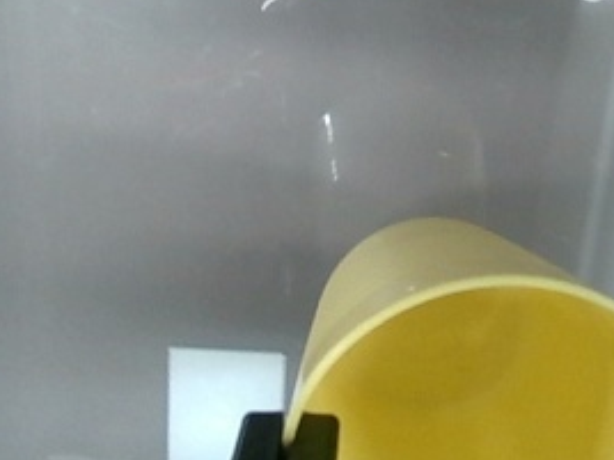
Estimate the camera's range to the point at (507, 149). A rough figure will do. It's about 255mm away.
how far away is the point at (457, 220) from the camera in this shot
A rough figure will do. About 261mm.
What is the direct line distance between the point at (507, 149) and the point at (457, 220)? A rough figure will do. That's roughly 25mm.
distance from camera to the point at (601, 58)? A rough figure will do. Somewhere near 246mm.
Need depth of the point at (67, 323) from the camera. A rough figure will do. Estimated at 275mm.
